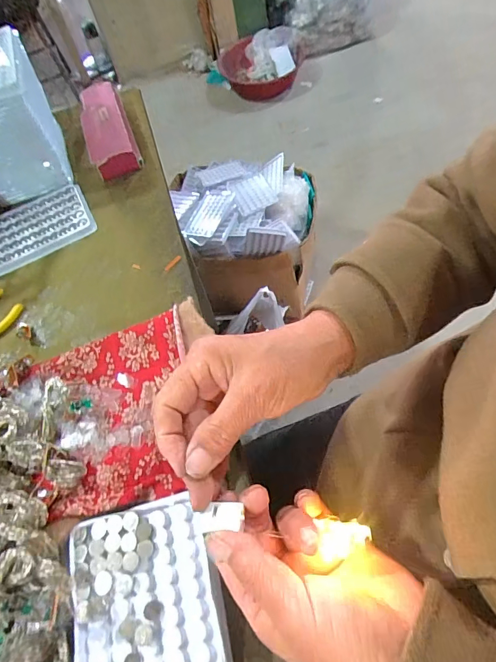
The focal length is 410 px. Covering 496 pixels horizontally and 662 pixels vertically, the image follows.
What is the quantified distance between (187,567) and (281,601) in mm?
97

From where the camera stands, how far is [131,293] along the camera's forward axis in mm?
423

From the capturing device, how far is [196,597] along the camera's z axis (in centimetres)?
26.0

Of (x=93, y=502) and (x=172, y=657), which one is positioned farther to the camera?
(x=93, y=502)

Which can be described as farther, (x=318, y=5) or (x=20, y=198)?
(x=318, y=5)

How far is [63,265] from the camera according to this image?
449 mm

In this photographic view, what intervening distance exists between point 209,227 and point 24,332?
63.8 cm

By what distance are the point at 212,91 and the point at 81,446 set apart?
1.962 meters

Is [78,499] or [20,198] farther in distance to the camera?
[20,198]

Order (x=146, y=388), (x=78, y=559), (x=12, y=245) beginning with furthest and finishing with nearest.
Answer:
1. (x=12, y=245)
2. (x=146, y=388)
3. (x=78, y=559)

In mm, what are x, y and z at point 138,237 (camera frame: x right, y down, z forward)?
(-125, -106, 463)

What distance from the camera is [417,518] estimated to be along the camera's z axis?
310mm

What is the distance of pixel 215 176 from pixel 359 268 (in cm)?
83.2

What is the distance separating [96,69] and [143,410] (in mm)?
2121

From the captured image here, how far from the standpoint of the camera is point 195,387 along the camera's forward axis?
245 mm

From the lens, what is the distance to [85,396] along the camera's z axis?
0.359 m

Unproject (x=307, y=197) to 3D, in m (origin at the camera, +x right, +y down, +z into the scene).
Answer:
(0.140, -0.317, 0.966)

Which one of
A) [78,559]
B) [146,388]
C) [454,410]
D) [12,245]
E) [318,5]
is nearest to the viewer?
[454,410]

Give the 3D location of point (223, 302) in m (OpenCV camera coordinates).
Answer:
(-0.065, -0.075, 1.072)

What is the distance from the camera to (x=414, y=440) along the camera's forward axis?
0.344 metres

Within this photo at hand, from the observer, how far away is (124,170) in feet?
1.649

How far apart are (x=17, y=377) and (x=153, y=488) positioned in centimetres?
16.7

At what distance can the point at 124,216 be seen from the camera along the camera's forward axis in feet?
1.585
